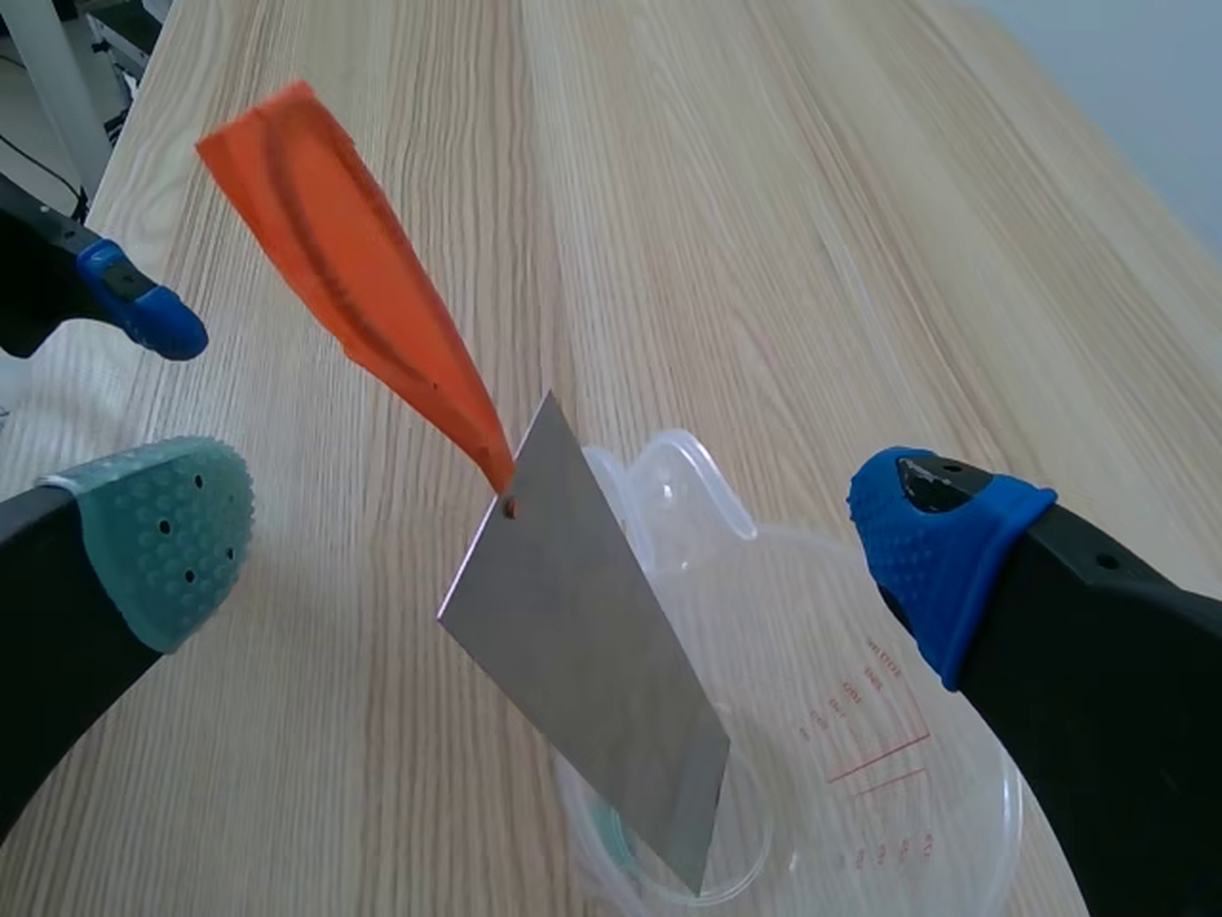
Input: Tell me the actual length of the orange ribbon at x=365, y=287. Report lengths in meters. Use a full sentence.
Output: The object referred to as the orange ribbon at x=365, y=287 is roughly 0.060m long.
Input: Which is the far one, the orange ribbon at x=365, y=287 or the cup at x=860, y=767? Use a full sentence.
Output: Measured from the camera, the farther of the orange ribbon at x=365, y=287 and the cup at x=860, y=767 is the cup.
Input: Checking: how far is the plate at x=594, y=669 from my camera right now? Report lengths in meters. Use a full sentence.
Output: The plate at x=594, y=669 lies at roughly 0.145m from the camera.
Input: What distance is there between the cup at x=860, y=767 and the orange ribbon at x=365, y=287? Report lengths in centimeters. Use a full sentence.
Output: The cup at x=860, y=767 and the orange ribbon at x=365, y=287 are 17.4cm apart.
